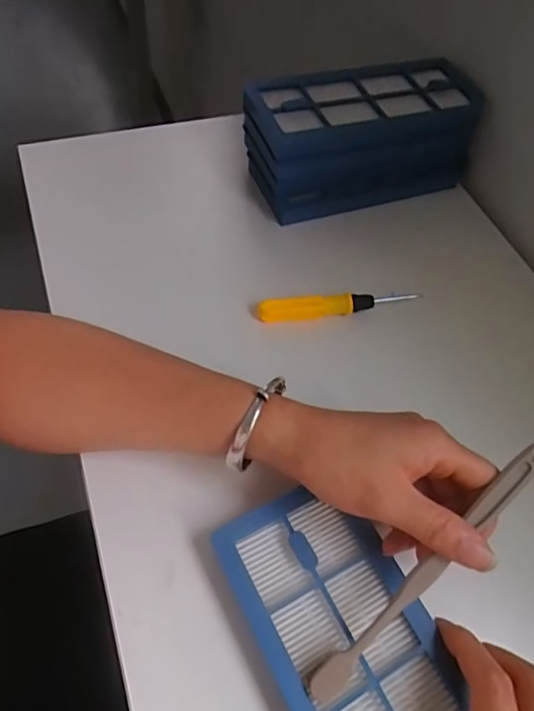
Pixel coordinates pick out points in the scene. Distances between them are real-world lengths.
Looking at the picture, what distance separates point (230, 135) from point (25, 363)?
1.187ft

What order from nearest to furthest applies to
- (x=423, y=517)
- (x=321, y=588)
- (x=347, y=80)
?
(x=423, y=517), (x=321, y=588), (x=347, y=80)

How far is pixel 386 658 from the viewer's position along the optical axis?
266mm

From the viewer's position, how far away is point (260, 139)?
43.0cm

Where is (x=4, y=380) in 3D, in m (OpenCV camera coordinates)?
(-0.151, 0.014, 0.293)

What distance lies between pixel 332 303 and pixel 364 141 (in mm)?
146

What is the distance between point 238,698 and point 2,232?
69.78 inches

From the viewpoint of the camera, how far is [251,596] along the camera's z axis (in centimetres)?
28.1

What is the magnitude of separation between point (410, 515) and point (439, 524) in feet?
0.048

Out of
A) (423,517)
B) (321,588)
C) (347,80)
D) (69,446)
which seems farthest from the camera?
(347,80)

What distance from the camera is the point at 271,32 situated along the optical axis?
1449 millimetres

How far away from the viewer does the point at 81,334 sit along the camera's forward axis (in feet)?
1.026

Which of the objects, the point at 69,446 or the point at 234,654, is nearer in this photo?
the point at 234,654

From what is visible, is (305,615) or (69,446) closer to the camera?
(305,615)

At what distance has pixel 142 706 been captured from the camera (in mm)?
260

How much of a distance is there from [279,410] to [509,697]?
170 mm

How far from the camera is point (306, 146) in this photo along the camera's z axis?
16.33 inches

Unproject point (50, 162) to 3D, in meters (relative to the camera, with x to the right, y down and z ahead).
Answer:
(-0.221, -0.198, 0.521)

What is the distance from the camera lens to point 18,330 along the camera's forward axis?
0.308 metres

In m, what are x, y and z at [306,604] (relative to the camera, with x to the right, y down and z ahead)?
(0.021, 0.135, 0.276)

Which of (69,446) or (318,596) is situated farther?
(69,446)

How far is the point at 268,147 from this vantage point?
16.32 inches

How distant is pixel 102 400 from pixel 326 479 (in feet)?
0.443
